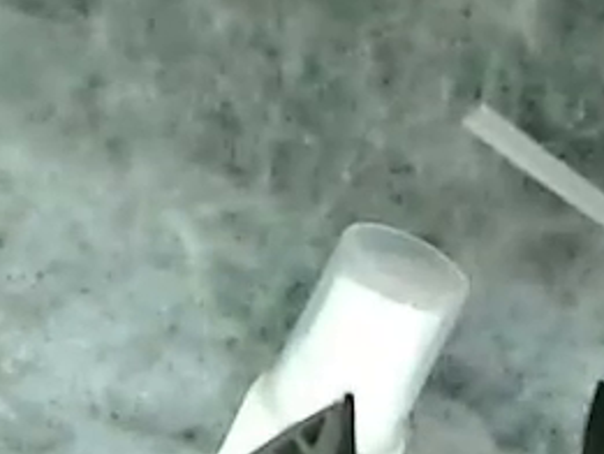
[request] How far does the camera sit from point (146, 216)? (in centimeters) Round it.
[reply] About 14cm from the camera.
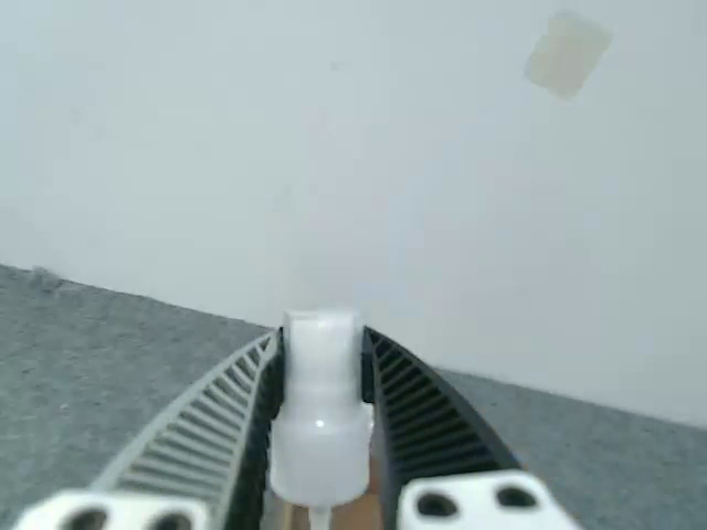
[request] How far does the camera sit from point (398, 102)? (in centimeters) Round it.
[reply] About 44cm from the camera.
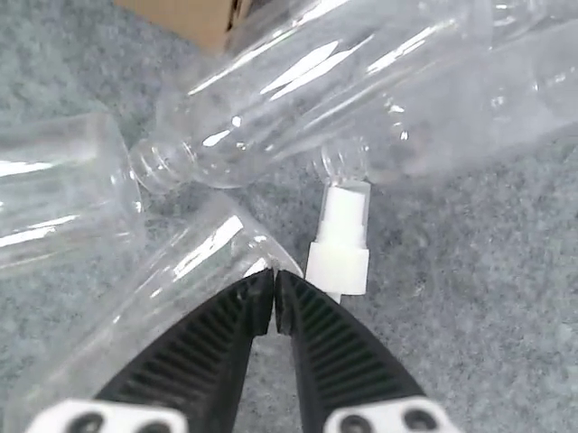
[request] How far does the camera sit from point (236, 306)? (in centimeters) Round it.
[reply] About 11cm from the camera.
